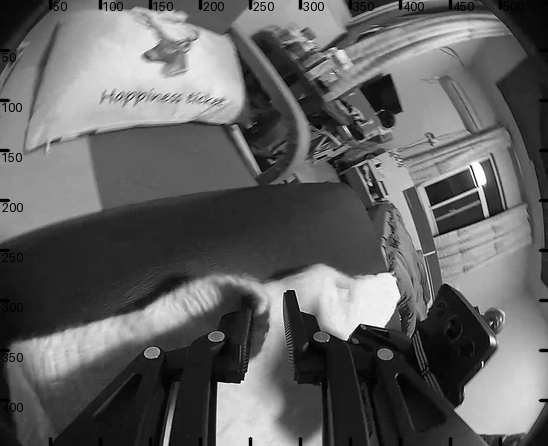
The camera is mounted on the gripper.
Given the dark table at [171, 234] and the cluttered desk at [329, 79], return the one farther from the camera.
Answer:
The cluttered desk
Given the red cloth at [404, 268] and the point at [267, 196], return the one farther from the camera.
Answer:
The red cloth at [404, 268]
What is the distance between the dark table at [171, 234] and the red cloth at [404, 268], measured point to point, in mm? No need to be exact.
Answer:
Approx. 1237 mm
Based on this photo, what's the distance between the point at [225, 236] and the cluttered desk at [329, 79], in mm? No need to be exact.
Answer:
Approx. 1165 mm
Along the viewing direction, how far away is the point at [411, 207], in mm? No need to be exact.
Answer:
Approx. 2328 mm
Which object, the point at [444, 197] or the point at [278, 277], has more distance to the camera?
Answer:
The point at [444, 197]
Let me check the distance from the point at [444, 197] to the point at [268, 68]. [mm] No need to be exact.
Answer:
Approx. 3017 mm
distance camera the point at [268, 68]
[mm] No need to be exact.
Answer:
Approx. 427 mm
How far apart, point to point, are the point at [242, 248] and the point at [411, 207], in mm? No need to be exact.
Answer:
Approx. 2919 mm
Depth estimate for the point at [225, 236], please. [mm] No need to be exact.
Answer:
Approx. 157 mm
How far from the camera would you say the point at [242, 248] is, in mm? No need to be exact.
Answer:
Approx. 165 mm
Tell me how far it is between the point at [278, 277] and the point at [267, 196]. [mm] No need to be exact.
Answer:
Approx. 89 mm
